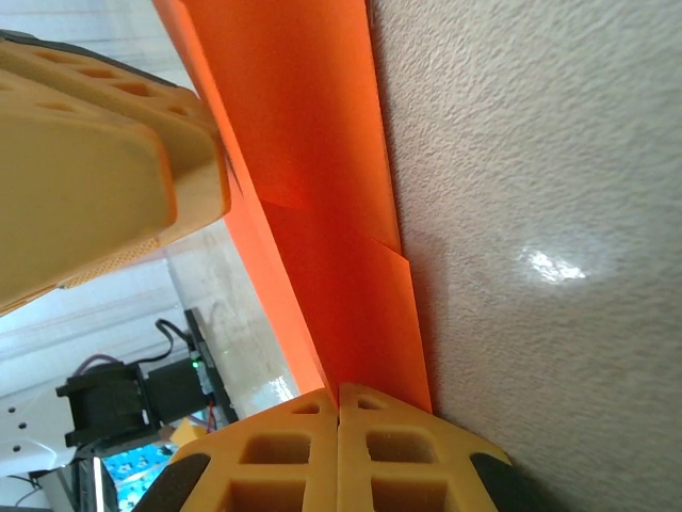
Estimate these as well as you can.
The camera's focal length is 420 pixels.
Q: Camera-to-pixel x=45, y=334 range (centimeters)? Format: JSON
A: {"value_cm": 68.4}
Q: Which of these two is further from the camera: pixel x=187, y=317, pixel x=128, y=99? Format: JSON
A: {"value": "pixel x=187, y=317"}
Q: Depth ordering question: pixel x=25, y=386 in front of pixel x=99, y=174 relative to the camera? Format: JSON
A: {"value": false}
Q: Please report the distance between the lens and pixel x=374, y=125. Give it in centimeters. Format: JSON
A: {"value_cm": 6.5}
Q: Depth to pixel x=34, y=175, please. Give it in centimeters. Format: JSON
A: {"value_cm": 5.6}
